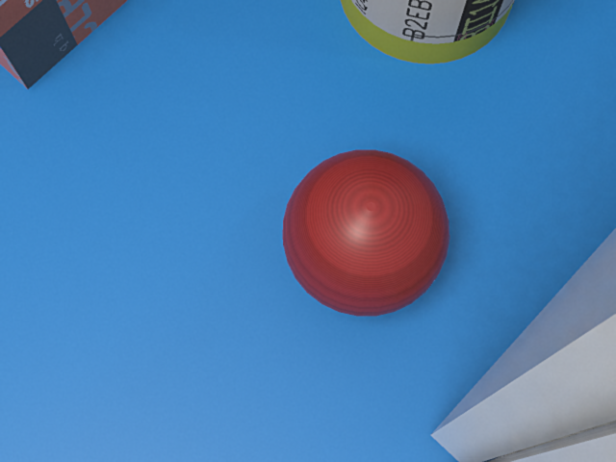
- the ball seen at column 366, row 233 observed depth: 260 mm.
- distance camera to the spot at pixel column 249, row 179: 317 mm.
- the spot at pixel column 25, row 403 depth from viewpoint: 295 mm.
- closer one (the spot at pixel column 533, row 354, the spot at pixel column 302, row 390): The spot at pixel column 533, row 354.
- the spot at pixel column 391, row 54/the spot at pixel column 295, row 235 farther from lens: The spot at pixel column 391, row 54.
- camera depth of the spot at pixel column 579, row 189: 317 mm.
